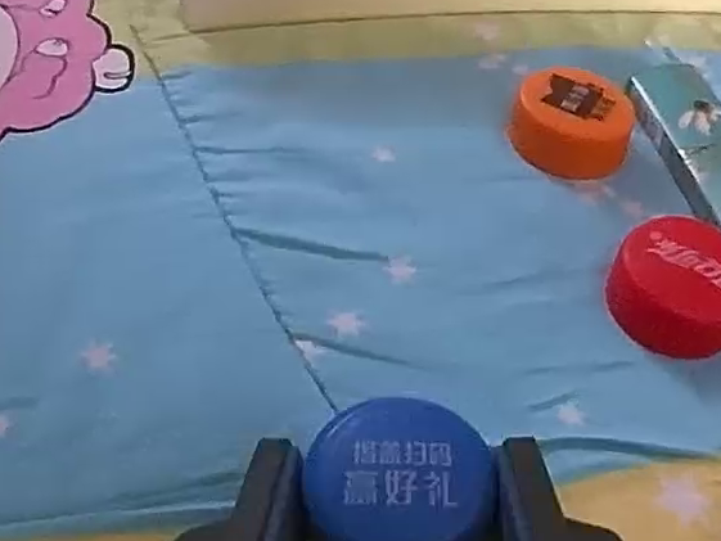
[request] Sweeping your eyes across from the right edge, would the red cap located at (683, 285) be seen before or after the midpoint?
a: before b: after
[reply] a
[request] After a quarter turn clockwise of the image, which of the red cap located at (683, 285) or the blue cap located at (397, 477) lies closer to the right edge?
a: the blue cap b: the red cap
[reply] b
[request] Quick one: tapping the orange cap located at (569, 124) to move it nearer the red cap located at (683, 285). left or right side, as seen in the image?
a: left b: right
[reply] a
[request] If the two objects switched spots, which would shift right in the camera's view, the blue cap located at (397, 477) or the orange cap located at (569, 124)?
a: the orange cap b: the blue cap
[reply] b
